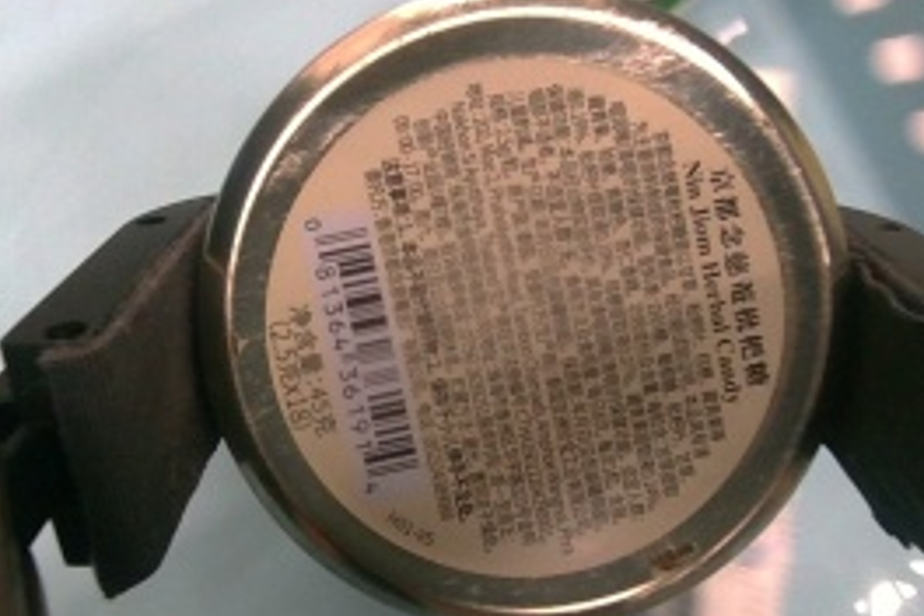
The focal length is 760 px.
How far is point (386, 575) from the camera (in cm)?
7.6
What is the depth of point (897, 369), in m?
0.07
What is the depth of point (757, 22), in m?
0.16
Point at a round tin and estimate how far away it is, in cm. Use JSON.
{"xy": [526, 243], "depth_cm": 7.2}
